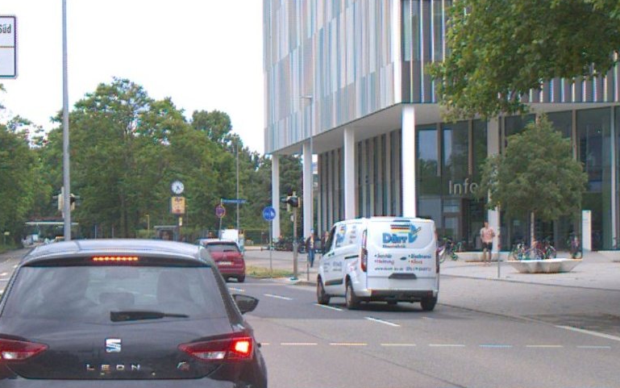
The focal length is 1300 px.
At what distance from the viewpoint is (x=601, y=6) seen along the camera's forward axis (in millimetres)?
22489

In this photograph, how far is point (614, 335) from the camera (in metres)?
21.1

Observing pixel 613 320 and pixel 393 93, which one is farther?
pixel 393 93

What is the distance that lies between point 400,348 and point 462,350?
825 millimetres

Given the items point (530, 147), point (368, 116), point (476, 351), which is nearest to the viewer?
point (476, 351)

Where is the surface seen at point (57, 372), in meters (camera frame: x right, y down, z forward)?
(-1.32, 0.89, 6.71)

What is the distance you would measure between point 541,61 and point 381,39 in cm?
4906

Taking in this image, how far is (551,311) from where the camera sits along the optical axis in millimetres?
27469

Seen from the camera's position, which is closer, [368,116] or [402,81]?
[402,81]

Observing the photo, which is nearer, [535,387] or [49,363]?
[49,363]

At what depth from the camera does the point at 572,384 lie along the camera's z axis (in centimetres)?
1359

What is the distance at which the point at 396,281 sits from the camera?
2830 cm

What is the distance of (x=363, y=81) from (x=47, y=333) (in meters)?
72.4

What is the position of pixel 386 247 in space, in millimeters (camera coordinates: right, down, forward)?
(1626, 1086, 28287)

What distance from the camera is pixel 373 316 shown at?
26065 millimetres

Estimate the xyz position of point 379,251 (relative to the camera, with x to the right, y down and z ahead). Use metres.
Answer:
(1.48, 1.18, 28.28)

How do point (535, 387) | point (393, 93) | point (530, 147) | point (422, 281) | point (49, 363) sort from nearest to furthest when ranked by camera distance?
point (49, 363) < point (535, 387) < point (422, 281) < point (530, 147) < point (393, 93)

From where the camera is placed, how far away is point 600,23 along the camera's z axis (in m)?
26.5

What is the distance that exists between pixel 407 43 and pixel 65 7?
96.6ft

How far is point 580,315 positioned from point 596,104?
167 feet

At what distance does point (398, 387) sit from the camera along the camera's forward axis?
1301cm

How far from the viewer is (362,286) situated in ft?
93.7

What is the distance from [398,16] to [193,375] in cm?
6556
